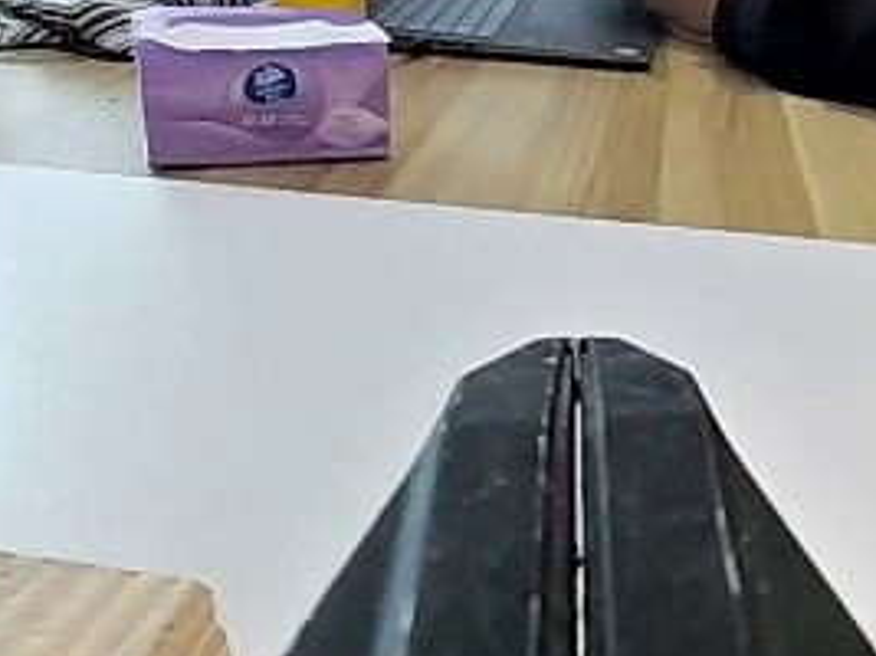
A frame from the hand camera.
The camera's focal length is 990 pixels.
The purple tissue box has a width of twelve centimetres.
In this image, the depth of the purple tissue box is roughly fifty centimetres.
